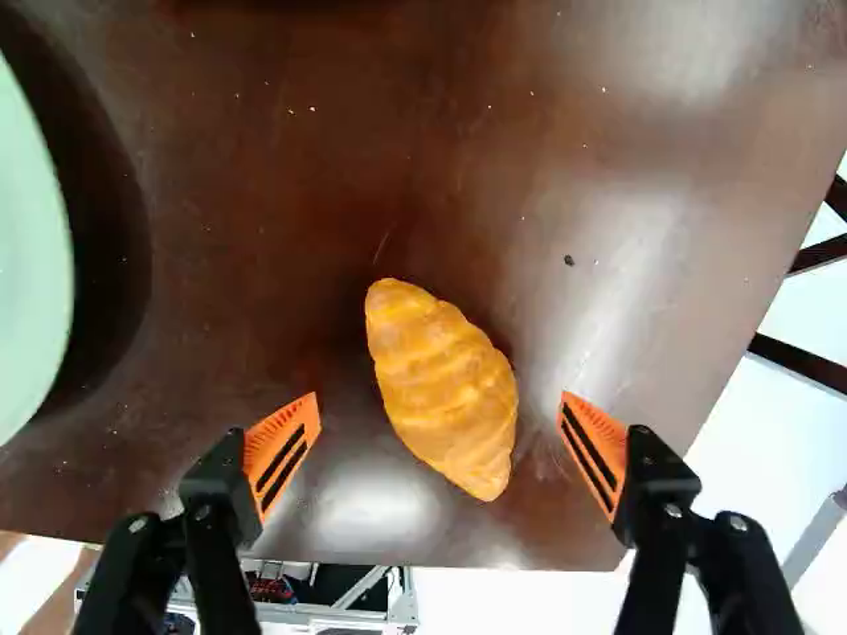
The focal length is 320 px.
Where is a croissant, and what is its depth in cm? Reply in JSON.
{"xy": [447, 386], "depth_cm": 14.3}
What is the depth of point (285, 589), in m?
0.627
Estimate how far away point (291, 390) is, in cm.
17.6
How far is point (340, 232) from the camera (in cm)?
15.5
